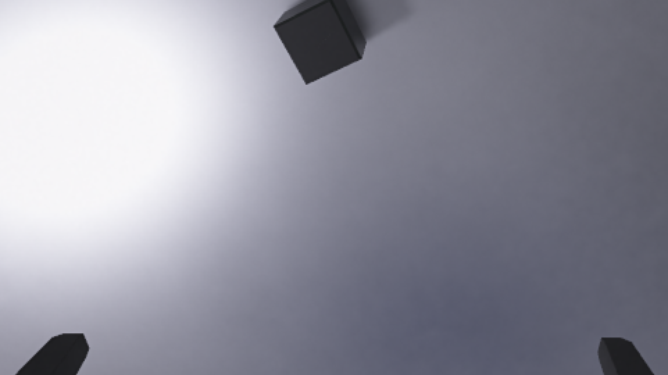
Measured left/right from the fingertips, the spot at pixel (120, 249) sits 210 mm to the left.
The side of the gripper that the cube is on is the left.
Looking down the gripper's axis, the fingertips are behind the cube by 267 mm.
